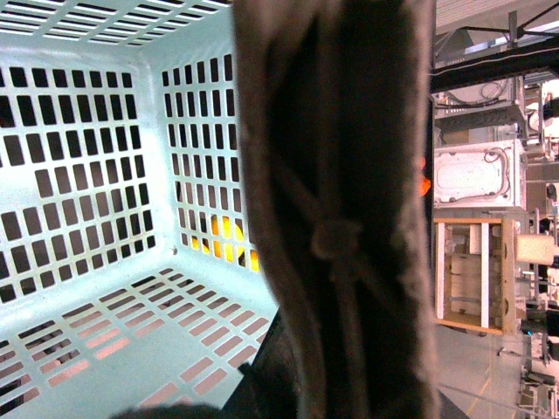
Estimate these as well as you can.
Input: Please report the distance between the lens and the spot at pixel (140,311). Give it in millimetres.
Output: 291 mm.
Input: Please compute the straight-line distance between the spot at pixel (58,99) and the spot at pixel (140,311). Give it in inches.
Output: 7.1 in.
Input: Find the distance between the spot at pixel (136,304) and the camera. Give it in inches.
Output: 11.8 in.
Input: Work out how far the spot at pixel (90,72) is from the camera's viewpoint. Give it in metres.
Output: 0.285 m.
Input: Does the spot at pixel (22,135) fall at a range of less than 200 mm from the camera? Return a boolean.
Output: False
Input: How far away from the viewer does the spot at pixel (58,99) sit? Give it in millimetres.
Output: 268 mm.
